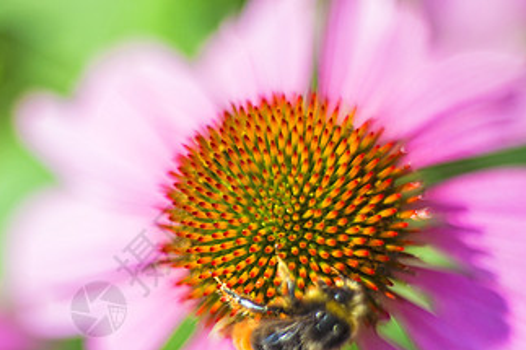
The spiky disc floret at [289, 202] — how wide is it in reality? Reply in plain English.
The physical width of the spiky disc floret at [289, 202] comes out to 3.1 cm.
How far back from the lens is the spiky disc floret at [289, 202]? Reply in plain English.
The spiky disc floret at [289, 202] is at a depth of 16.9 cm.
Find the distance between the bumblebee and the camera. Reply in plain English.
The distance between the lens and the bumblebee is 16.1 cm.
